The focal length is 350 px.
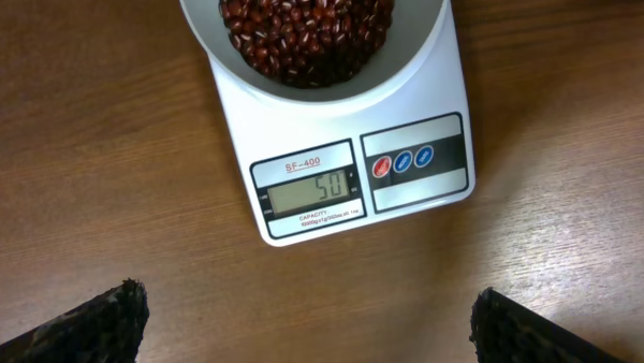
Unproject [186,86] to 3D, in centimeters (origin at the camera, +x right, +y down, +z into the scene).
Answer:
(-9.2, -6.4, 23.4)

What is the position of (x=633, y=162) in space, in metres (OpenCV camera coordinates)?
(0.236, -0.014, 0.266)

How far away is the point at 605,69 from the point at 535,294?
0.579ft

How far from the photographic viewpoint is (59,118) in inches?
9.07

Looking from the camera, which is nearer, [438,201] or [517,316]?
[517,316]

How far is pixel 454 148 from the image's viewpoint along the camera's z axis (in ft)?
0.765

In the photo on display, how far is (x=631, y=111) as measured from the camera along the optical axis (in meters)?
0.259

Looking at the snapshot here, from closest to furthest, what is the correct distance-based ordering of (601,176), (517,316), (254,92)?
(517,316)
(254,92)
(601,176)

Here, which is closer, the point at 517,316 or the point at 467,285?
the point at 517,316

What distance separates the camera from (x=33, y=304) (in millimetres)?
248

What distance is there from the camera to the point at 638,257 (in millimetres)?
279

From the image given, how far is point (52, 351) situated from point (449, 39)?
236 mm

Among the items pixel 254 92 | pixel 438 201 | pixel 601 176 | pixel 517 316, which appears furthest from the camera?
pixel 601 176

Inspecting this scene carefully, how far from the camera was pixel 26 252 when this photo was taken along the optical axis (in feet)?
0.793

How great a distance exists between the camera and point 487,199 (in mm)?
261

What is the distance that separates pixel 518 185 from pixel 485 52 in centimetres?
10.0

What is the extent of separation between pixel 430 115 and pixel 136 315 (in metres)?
0.196

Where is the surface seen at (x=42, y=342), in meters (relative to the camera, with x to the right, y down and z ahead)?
(-0.052, 0.030, 0.063)

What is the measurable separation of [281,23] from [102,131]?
0.482ft

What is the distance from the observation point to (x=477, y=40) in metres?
0.243

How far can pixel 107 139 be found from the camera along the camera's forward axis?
0.770 feet

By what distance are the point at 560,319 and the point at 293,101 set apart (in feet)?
0.929

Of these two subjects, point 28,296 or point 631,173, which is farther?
point 631,173
